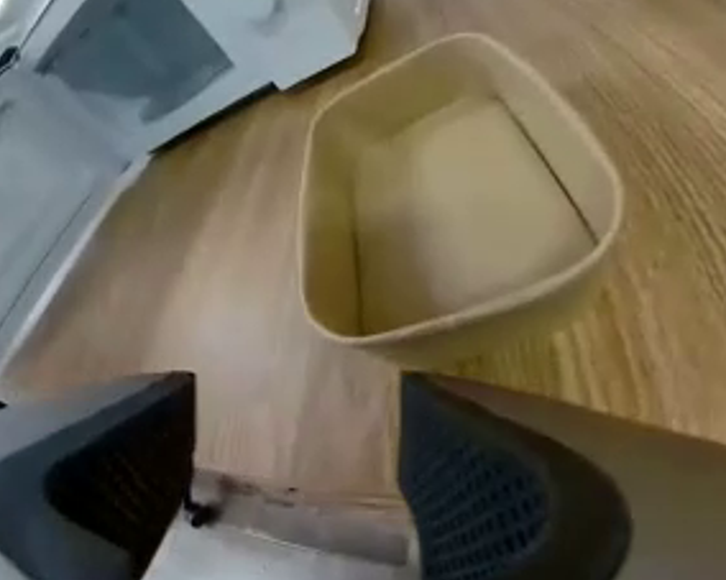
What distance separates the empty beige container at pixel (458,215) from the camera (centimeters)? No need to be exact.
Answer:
19 cm
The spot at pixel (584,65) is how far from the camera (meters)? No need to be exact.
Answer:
0.19 m
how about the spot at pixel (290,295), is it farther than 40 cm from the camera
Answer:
no
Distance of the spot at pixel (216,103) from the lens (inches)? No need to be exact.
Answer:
16 in
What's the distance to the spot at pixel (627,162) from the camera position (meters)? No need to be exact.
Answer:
0.15 m
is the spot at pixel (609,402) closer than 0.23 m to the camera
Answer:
yes
